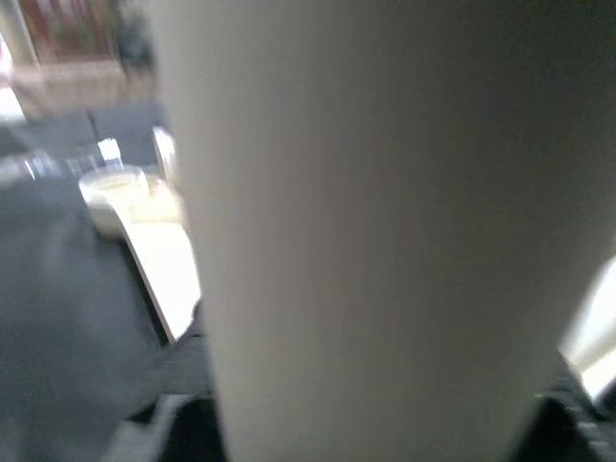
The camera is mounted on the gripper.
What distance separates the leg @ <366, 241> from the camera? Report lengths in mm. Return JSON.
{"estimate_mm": 45}

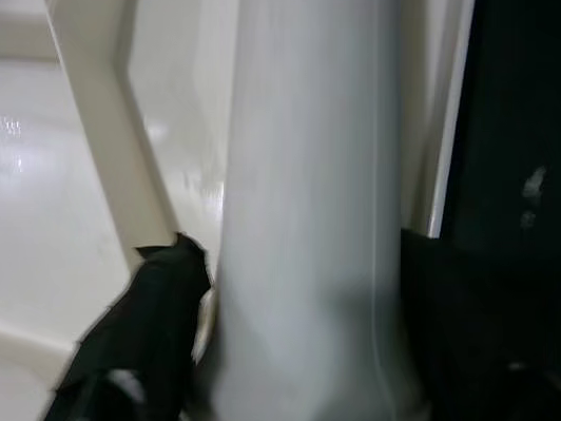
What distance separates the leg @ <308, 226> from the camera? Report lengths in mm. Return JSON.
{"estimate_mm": 77}

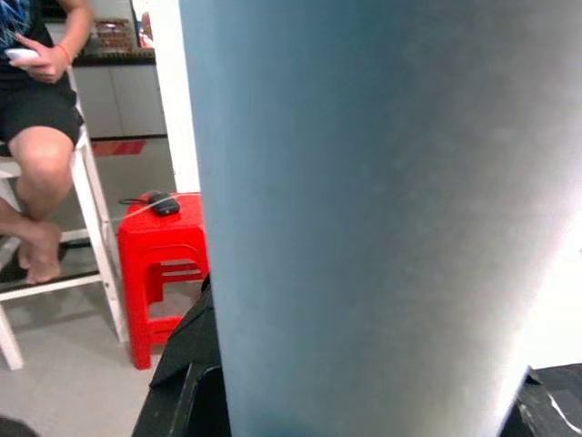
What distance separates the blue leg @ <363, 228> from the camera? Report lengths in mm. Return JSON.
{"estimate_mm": 43}

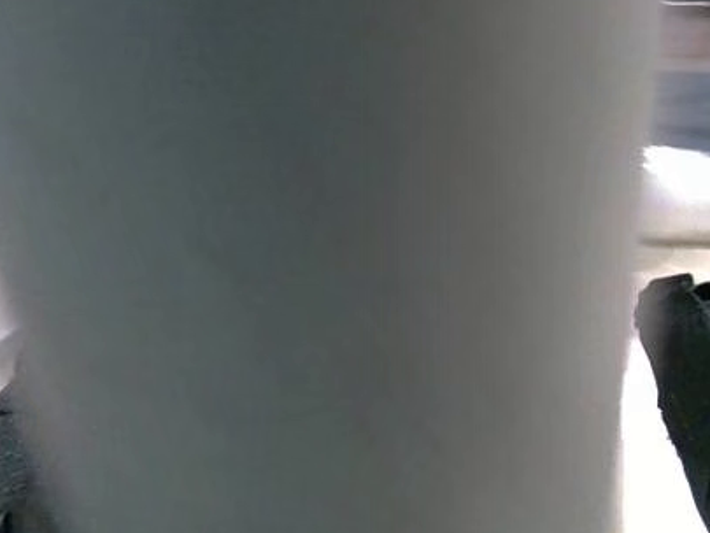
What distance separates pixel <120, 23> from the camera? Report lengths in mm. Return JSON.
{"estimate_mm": 42}

